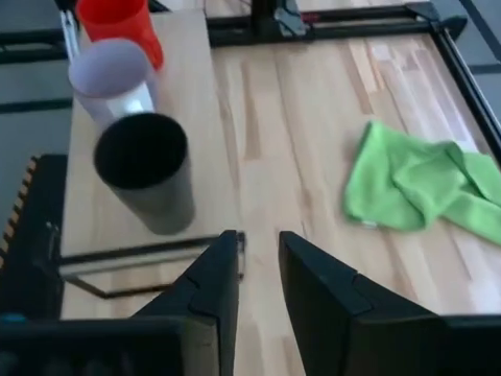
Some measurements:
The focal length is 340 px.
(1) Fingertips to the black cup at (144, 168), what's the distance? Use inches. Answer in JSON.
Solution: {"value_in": 9.5}
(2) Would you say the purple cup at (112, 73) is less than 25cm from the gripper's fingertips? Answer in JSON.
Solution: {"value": false}
